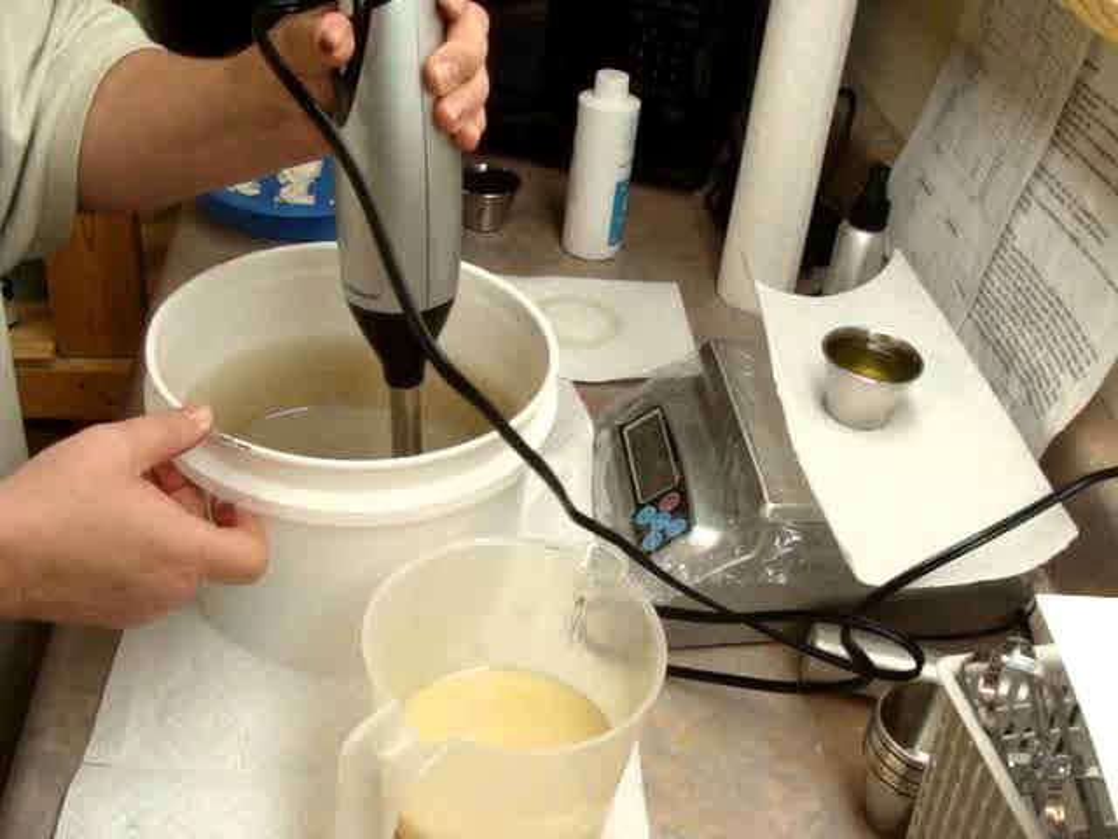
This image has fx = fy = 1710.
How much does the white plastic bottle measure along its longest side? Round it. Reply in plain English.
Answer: Approximately 15 cm.
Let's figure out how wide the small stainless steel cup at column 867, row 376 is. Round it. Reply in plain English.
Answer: About 6 cm, judging by the image.
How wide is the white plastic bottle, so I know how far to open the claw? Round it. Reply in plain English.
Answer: Something like 5 cm.
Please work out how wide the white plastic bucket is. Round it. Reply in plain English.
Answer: Around 23 cm across.
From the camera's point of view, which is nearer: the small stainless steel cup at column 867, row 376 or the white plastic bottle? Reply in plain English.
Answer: The small stainless steel cup is the nearer one.
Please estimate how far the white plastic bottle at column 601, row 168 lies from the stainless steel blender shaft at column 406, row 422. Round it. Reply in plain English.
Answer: I'd say 45 cm.
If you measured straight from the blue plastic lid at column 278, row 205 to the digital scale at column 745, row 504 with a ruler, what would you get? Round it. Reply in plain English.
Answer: About 50 cm, straight-line.
